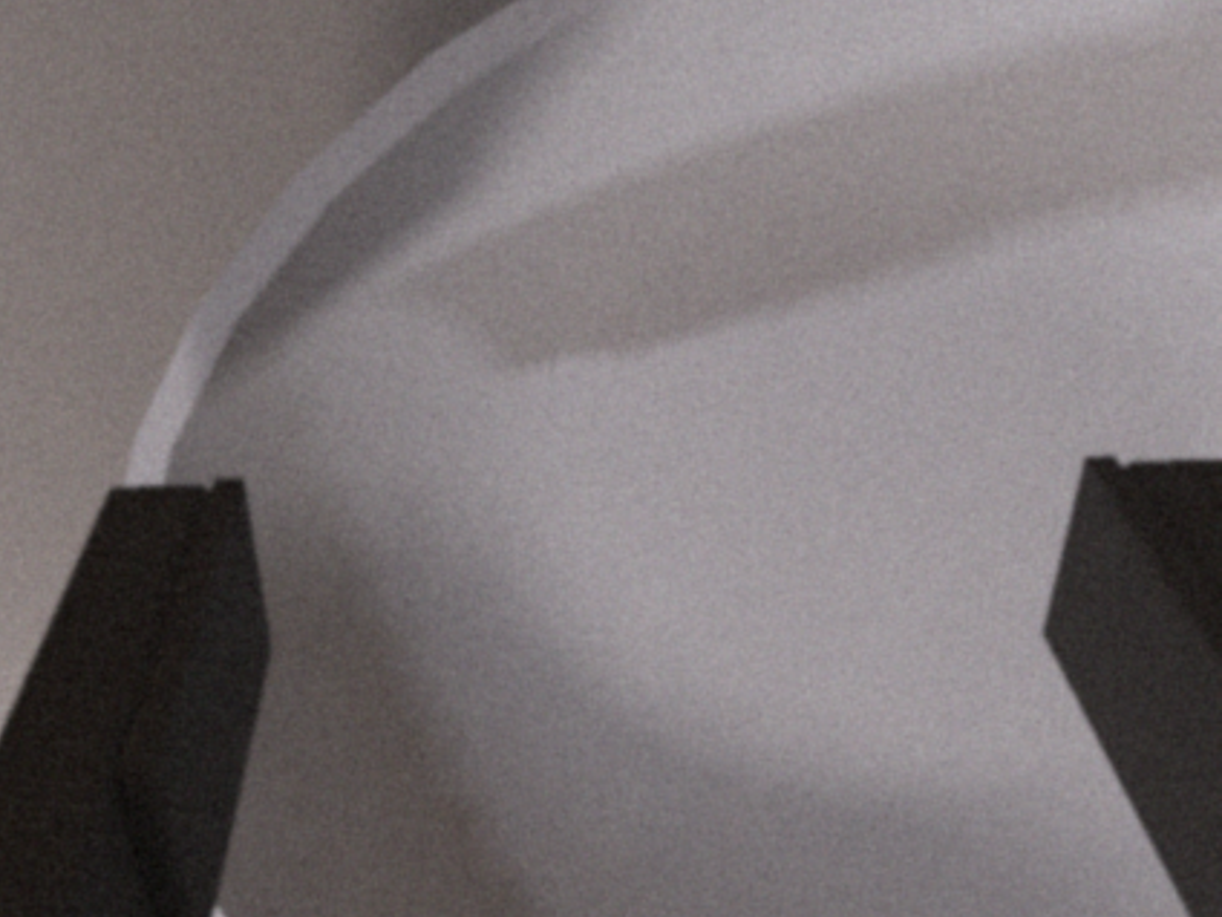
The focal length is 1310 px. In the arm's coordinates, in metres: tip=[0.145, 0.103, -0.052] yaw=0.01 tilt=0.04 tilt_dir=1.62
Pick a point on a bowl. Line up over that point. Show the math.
Bowl: pixel (727, 439)
Where the gripper would land: (625, 371)
Gap right in the picture ≈ 0.011 m
Gap up in the picture ≈ -0.008 m
Picture right, in the arm's axes = (cos(yaw), sin(yaw)) = (cos(0.01), sin(0.01)) = (1.000, 0.010)
Picture up, in the arm's axes = (-sin(yaw), cos(yaw)) = (-0.010, 1.000)
Move = gap right · picture right + gap up · picture up = 0.011 · (1.000, 0.010) + (-0.008) · (-0.010, 1.000) = (0.011, -0.008) m
Goal = tip + move = (0.145, 0.103) + (0.011, -0.008) = (0.156, 0.095) m
Length of the move = √(0.011² + (-0.008)²) = 0.014 m
Lined up before the move (within 0.02 m)? 0.014 < 0.02, so yes
